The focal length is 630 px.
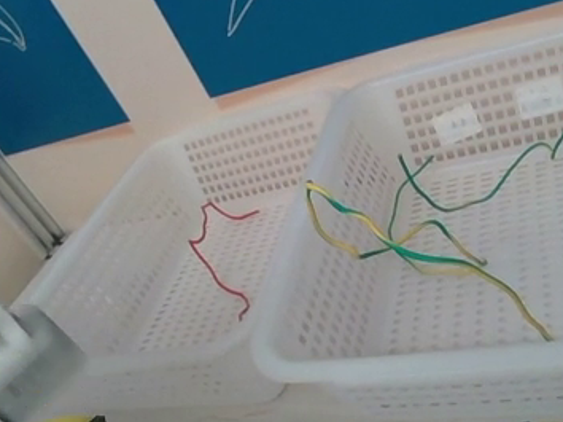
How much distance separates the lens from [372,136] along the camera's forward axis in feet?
1.950

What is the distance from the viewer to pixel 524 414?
14.62 inches

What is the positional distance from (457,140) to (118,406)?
384 mm

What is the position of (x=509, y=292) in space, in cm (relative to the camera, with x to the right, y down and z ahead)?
(16.6, 5.9, 44.6)

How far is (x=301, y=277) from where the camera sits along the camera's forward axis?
1.373 ft

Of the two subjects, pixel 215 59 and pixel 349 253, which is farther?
pixel 215 59

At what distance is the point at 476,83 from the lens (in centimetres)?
55.6

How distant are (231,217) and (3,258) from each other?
404 millimetres

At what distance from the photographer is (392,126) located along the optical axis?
23.58 inches

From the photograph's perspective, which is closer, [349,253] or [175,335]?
[349,253]

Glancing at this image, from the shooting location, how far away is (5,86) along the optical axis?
0.806 metres

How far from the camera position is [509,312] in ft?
1.426

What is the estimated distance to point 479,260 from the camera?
19.13 inches

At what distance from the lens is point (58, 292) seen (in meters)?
0.560

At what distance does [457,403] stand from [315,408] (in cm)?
11.5

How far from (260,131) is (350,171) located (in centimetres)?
16.6

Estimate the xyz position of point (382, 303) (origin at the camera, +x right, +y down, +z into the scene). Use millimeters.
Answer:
(80, 73, 493)

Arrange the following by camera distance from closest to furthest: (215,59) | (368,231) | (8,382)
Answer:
1. (8,382)
2. (368,231)
3. (215,59)

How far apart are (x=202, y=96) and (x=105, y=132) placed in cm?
16.5

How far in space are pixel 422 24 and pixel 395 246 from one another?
203mm

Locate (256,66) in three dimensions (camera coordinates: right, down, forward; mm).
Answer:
(-25, -150, 654)

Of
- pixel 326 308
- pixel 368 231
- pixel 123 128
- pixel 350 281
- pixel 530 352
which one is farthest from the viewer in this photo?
pixel 123 128

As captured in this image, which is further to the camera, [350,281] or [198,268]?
[198,268]
